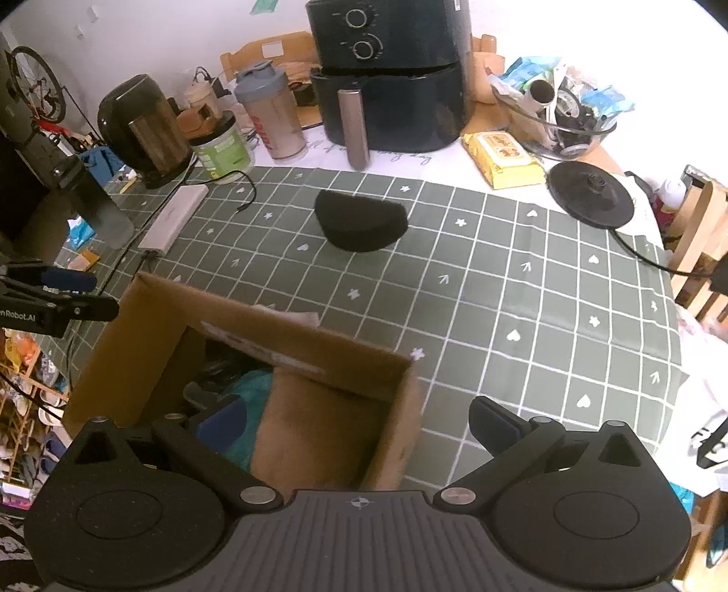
**Judging by depth only, is pixel 420,48 nearer to the viewer than pixel 107,275?**
yes

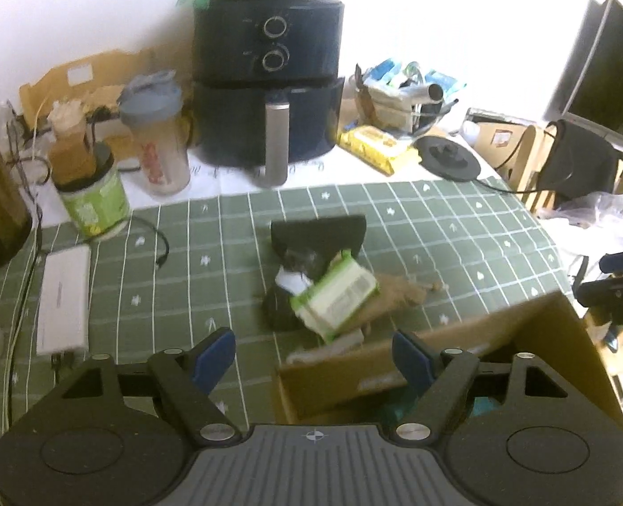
**Judging by depth only, is pixel 291,82 nearer to the viewer than pixel 448,146?**
yes

